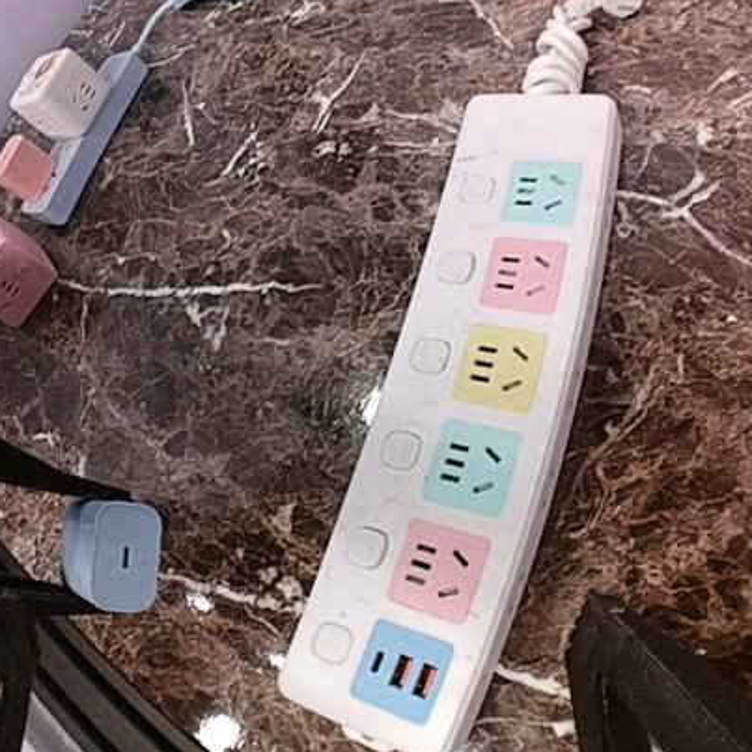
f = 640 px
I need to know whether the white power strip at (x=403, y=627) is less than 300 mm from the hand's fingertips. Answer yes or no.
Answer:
Yes.
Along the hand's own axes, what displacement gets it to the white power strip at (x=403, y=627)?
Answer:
Right by 4 cm / down by 11 cm / forward by 9 cm.
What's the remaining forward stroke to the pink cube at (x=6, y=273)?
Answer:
36 cm.
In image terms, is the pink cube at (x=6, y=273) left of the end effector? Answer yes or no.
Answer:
Yes.
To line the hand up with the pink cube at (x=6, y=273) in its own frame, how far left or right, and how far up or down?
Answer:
Left by 23 cm / down by 8 cm.
